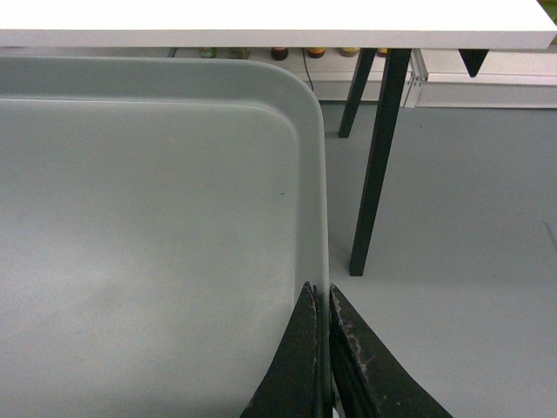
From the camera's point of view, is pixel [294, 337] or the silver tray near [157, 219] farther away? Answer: The silver tray near [157, 219]
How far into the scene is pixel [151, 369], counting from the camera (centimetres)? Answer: 10 centimetres
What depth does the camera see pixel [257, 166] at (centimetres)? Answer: 14 centimetres
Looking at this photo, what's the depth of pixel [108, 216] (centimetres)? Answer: 12 centimetres
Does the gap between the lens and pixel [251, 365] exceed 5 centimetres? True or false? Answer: True
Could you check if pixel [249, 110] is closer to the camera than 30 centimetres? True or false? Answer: True
